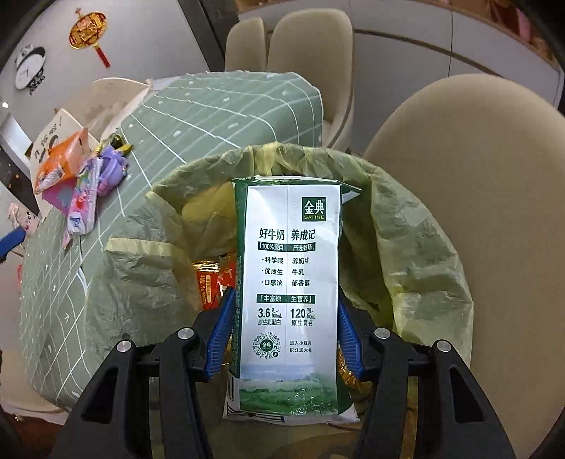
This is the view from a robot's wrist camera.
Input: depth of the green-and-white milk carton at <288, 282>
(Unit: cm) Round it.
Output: 10 cm
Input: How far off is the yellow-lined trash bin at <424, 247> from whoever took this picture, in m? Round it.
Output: 0.10 m
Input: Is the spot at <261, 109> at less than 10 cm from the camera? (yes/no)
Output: no
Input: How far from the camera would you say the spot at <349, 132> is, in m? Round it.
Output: 0.62 m
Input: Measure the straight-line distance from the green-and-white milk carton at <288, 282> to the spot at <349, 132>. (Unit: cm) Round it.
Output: 67 cm
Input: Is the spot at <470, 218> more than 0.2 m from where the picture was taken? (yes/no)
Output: no
